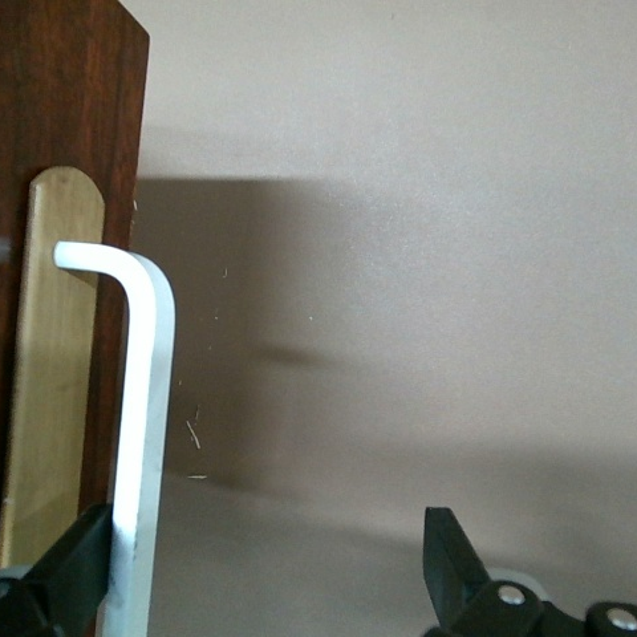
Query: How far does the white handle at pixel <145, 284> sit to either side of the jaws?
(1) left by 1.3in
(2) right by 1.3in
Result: 1
